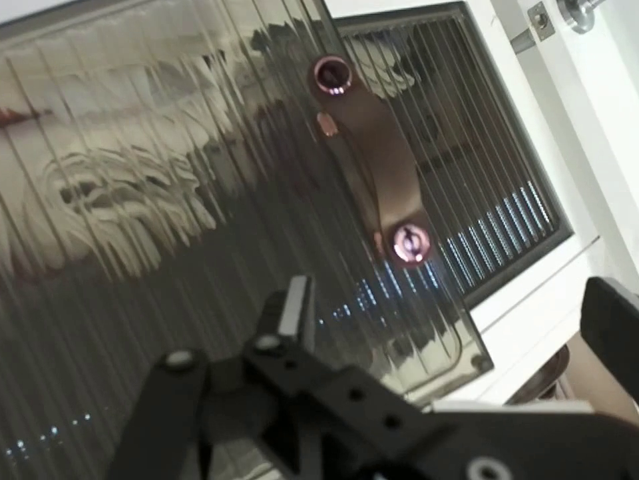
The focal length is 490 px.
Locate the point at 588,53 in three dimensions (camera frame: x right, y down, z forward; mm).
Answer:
(460, -321, 809)

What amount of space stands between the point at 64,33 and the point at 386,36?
0.677ft

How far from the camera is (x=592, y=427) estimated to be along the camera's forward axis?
0.088m

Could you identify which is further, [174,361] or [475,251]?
[475,251]

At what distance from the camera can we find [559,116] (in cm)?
89.2

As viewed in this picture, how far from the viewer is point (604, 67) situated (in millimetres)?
824

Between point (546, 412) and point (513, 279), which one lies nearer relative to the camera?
point (546, 412)

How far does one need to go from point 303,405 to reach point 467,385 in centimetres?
24.4

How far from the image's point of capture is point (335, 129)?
1.018 ft

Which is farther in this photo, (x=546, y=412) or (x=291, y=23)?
(x=291, y=23)

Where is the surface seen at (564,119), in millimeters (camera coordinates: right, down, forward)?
(458, -225, 885)

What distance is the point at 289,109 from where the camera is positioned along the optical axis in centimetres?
30.0

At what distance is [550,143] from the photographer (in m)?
0.390

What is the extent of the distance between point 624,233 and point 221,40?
0.788 m

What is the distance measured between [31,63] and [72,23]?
3.0 centimetres

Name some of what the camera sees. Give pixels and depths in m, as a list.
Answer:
- cabinet (529, 317): 0.342 m

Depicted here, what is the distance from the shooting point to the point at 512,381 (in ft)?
1.071

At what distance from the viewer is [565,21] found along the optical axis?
795 mm
